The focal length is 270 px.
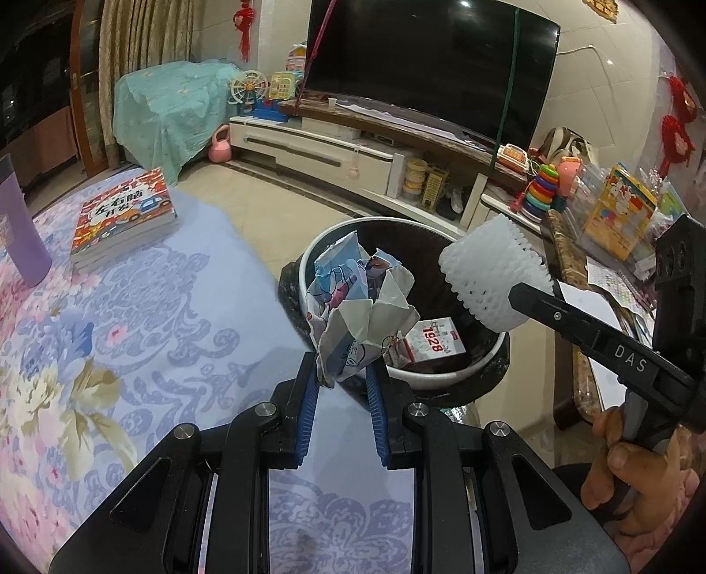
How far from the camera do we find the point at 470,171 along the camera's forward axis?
1065 millimetres

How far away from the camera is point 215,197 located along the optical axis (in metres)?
1.30

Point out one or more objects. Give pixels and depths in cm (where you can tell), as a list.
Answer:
- crumpled wrapper (358, 309): 9.8 cm
- white foam net (490, 278)
- purple bottle (20, 234)
- round table (146, 309): 21.3 cm
- trash bin (306, 279)

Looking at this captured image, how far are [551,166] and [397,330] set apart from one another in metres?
1.09

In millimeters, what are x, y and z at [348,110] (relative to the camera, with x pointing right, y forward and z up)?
(44, 1111, 872)

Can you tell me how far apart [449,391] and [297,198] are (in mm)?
1306

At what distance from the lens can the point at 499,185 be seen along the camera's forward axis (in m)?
0.92

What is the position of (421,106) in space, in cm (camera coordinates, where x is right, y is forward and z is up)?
(37.0, 99.1, 83.9)

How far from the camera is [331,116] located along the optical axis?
1.10m

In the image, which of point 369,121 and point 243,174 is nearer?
point 369,121

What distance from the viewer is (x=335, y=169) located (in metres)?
1.24

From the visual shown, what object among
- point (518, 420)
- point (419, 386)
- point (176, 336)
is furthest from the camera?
point (518, 420)

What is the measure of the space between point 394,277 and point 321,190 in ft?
4.48

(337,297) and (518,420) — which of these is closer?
(337,297)

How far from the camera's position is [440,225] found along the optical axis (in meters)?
1.09

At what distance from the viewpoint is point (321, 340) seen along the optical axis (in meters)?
0.10

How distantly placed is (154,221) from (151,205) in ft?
0.12

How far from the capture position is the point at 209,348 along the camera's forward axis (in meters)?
0.19
